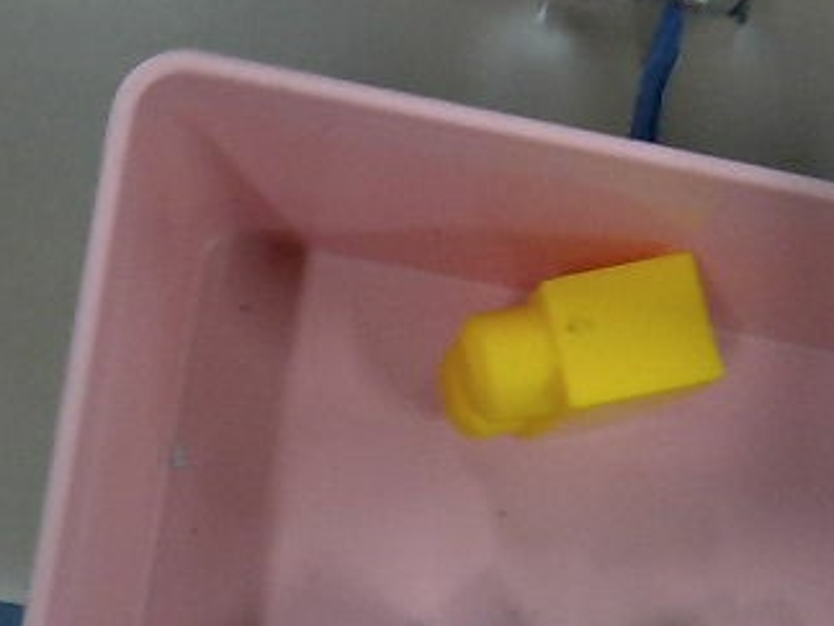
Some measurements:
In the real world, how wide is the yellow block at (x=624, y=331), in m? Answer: 0.032 m
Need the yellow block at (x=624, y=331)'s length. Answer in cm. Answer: 7.2 cm
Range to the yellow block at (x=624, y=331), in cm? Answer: 28.8 cm
